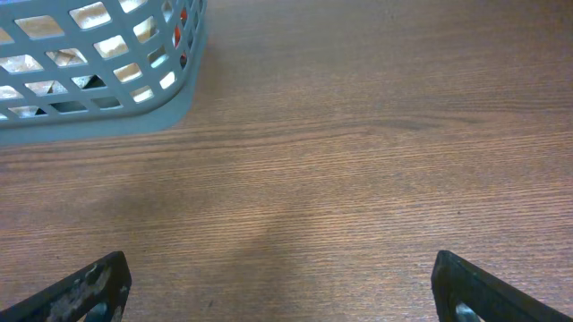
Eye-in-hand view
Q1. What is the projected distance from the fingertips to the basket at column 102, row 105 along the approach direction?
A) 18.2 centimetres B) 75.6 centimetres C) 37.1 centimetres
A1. A)

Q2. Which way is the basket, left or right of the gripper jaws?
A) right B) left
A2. B)

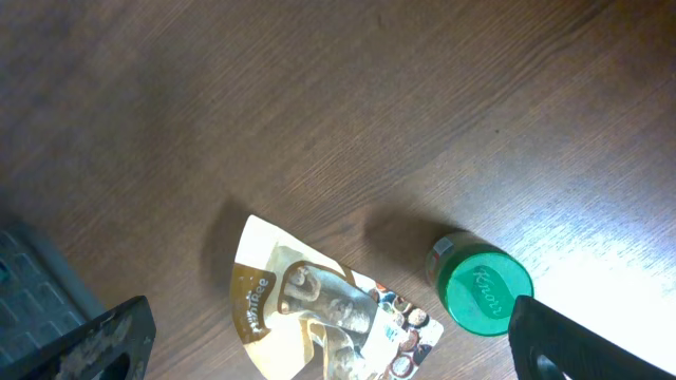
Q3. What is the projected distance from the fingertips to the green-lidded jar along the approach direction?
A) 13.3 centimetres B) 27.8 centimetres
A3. A)

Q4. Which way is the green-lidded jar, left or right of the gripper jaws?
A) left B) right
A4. B)

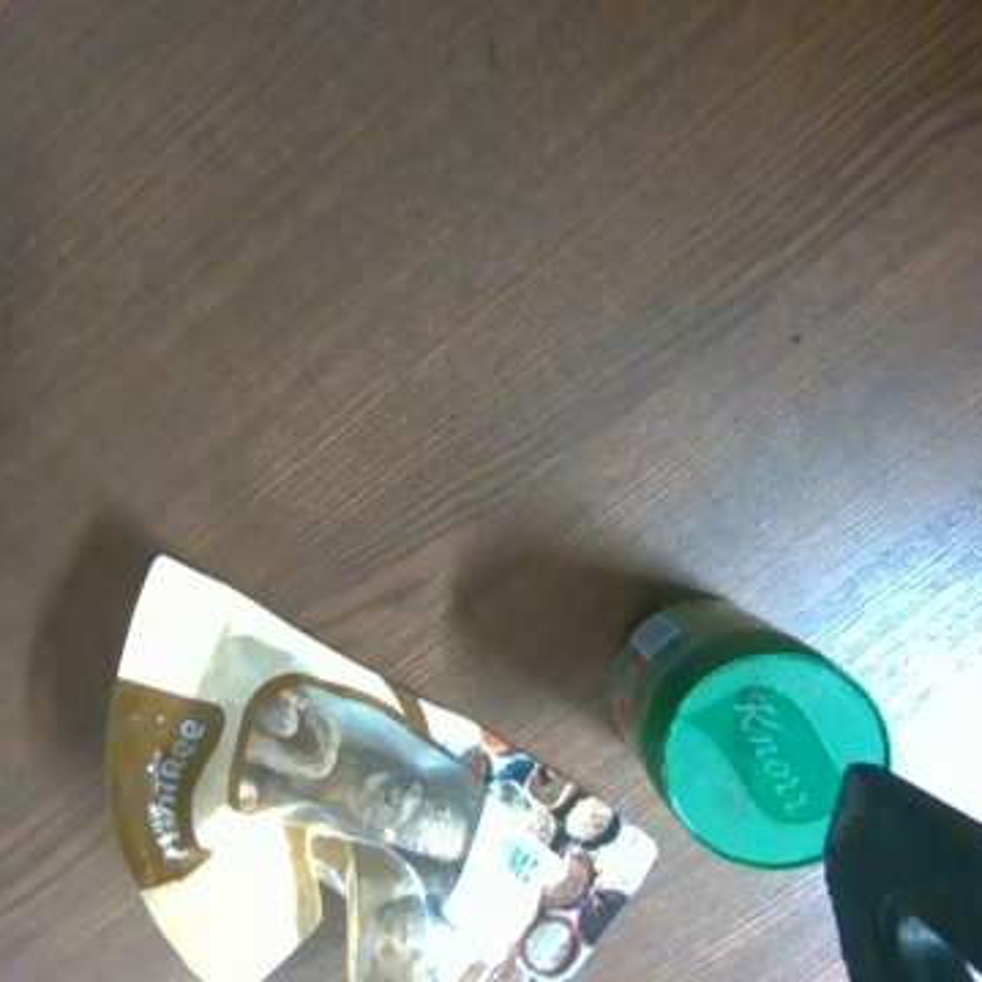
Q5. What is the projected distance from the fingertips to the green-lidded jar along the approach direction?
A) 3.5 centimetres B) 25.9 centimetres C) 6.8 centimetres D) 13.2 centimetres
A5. D)

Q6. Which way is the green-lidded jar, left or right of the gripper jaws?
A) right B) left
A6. A)

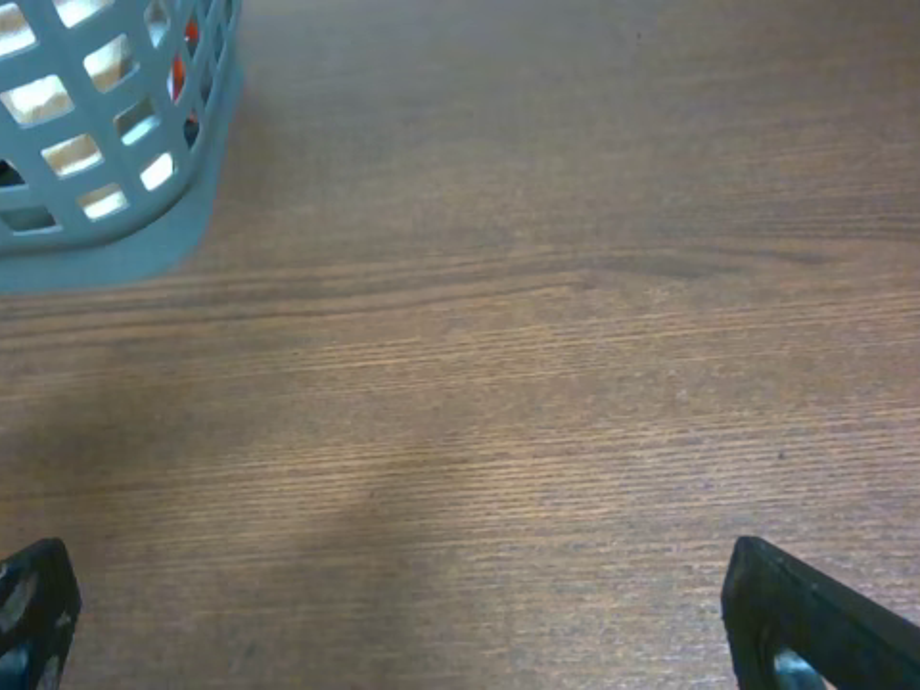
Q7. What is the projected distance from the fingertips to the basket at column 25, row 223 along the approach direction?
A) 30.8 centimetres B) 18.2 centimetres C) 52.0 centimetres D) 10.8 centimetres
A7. B)

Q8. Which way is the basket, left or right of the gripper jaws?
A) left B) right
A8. A)

